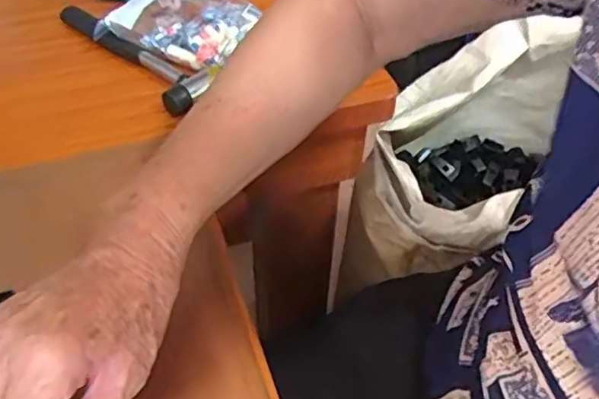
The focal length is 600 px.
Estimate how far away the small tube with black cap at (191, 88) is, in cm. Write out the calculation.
Endpoints: (166, 110), (221, 65)
Actual size ~ 6.2 cm
Size in the image = sqrt((221 - 166)**2 + (110 - 65)**2) = 71 px
Depth = focal length * actual size / size in the image = 600 * 6.2 / 71 = 52.4 cm
